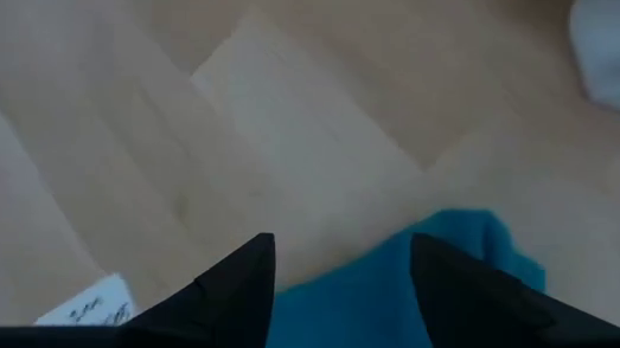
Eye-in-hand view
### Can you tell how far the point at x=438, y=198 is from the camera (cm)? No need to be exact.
Estimated at 14cm.

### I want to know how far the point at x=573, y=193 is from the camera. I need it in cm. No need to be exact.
The camera is 13cm from the point at x=573, y=193.

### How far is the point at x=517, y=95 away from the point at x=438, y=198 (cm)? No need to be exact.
Roughly 5cm in a straight line.

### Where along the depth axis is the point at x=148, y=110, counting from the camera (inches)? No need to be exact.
Estimated at 7in.

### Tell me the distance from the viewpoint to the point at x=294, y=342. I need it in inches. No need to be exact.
Close to 6in.

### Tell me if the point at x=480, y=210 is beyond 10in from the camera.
Nope

